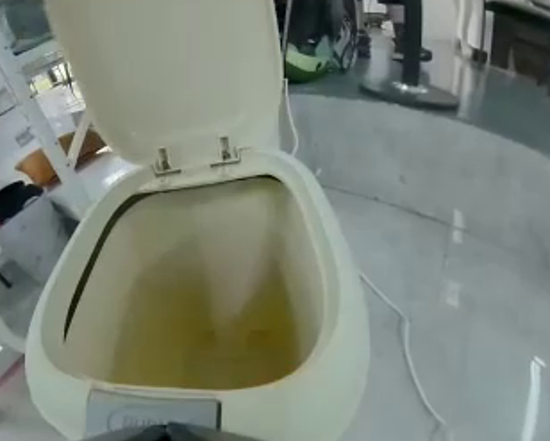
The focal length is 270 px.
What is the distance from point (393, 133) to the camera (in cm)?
71.9

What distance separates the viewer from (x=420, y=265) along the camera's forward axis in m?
0.652

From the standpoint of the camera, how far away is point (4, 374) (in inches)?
14.09

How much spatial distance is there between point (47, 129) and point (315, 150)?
0.698m

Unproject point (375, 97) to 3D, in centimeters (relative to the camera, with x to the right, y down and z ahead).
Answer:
(26.4, -31.1, 71.6)

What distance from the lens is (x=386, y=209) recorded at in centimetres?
80.8

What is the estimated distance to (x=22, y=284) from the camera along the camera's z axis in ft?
1.963

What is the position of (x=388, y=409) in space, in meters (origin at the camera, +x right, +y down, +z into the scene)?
(0.214, 0.295, 0.399)

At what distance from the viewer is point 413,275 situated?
24.63 inches

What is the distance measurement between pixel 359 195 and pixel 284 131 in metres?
0.284

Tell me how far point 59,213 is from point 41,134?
0.342m

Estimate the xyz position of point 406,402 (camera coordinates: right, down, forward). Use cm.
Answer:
(24.7, 28.6, 40.8)

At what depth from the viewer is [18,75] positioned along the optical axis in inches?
14.23

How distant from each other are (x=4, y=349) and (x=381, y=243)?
104.0 cm

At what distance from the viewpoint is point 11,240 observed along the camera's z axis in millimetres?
465

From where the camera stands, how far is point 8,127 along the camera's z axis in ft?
2.895

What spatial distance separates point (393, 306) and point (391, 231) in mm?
237

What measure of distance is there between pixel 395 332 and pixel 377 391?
12.6 cm
